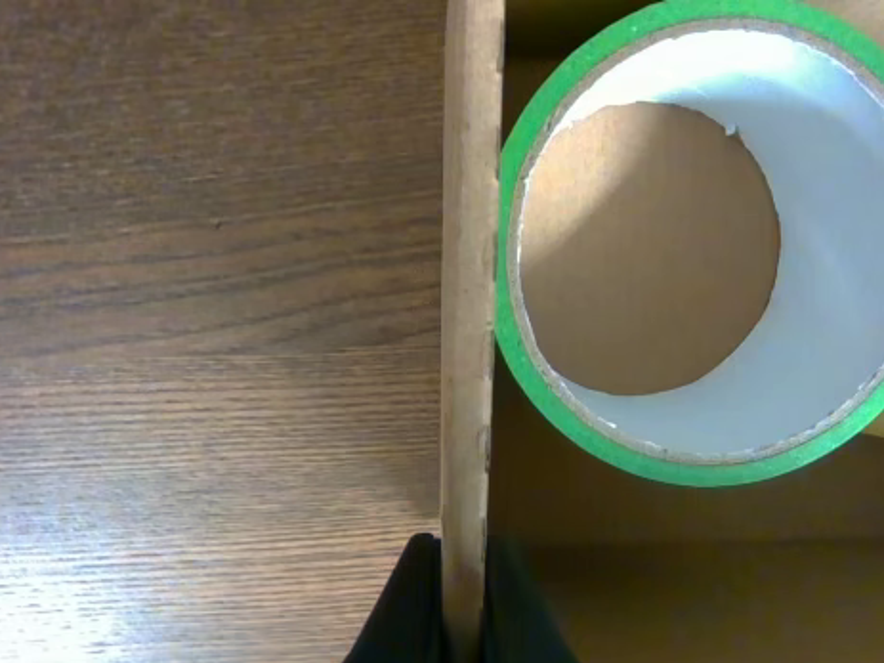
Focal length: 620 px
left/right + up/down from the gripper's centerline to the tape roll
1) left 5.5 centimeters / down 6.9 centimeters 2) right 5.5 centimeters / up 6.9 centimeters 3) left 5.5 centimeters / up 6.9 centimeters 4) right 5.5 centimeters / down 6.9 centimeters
2) right 5.5 centimeters / up 6.9 centimeters
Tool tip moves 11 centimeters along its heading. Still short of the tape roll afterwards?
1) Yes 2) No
2) No
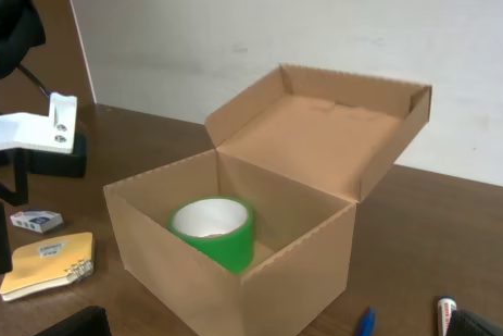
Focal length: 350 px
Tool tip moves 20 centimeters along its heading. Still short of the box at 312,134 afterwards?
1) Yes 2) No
1) Yes
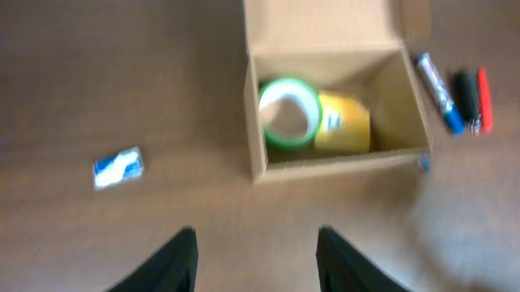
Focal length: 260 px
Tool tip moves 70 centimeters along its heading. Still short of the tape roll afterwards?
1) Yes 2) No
2) No
